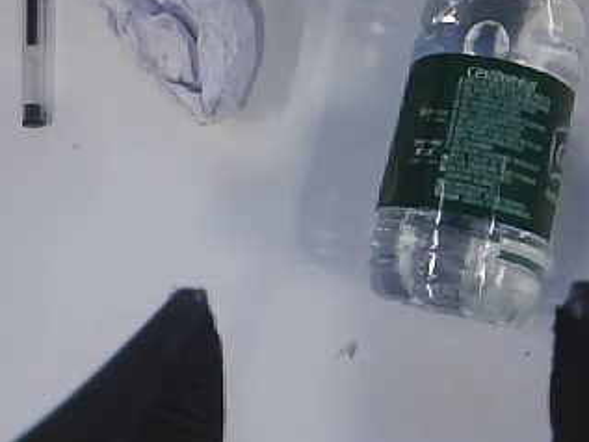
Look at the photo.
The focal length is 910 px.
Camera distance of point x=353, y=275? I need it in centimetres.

35.4 cm

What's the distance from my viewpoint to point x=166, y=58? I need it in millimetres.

360 mm

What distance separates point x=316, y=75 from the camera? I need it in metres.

0.372 m

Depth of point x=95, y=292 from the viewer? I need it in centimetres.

38.5 cm

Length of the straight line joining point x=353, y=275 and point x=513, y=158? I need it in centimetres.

9.2 cm

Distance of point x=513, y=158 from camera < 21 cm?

No

